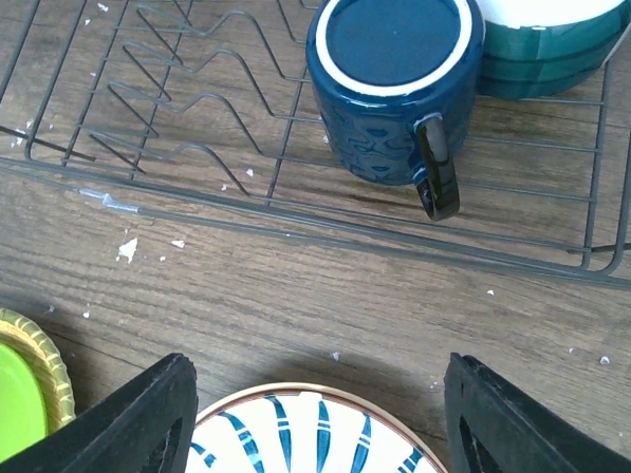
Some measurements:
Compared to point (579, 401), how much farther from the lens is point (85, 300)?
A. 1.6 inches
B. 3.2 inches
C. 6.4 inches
B

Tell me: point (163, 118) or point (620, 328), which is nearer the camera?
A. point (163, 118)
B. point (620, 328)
B

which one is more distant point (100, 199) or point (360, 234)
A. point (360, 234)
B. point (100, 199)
B

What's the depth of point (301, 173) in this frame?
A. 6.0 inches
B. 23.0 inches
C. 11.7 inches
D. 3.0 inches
C

